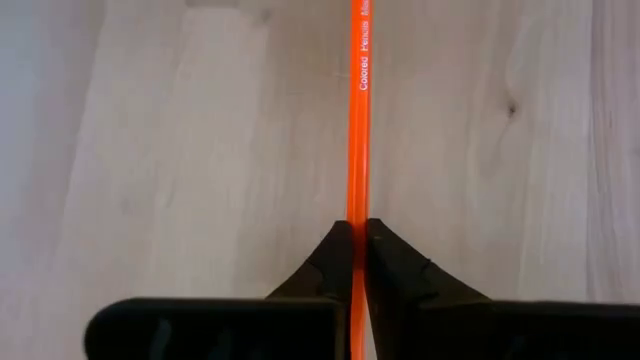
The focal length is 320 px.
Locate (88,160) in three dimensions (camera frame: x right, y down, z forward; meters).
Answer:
(-0.115, -0.011, 0.157)

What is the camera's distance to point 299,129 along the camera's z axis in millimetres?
144

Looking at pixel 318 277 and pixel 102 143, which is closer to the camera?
pixel 318 277

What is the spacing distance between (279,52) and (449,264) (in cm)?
11.8

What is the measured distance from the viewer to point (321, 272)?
70 mm

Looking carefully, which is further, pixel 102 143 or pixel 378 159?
pixel 102 143

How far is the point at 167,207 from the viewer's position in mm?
148

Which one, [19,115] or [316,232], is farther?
[19,115]

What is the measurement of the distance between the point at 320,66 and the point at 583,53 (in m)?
0.108

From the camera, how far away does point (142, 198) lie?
0.492 feet

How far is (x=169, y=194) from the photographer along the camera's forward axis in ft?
0.487

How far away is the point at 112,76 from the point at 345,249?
0.504ft

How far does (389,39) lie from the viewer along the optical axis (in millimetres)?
143

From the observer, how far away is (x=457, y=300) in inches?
2.28

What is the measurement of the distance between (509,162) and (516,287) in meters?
0.048

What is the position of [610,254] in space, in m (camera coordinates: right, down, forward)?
(0.107, 0.027, 0.119)

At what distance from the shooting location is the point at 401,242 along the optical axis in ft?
0.287
